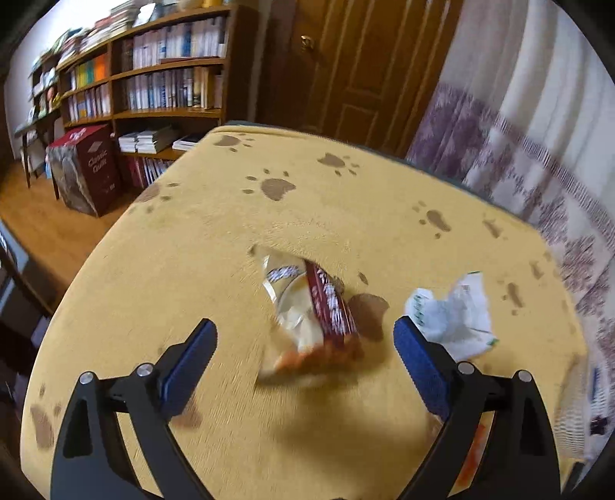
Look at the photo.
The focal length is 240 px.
- the depth at the spot at 289,219? Measure in inches. Return JSON.
- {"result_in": 9.7}
- the depth at the yellow paw-print cloth at 268,215? Measure in inches. Return JSON.
- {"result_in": 9.7}
- the depth at the spot at 333,429? Measure in inches. Return JSON.
- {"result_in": 5.0}
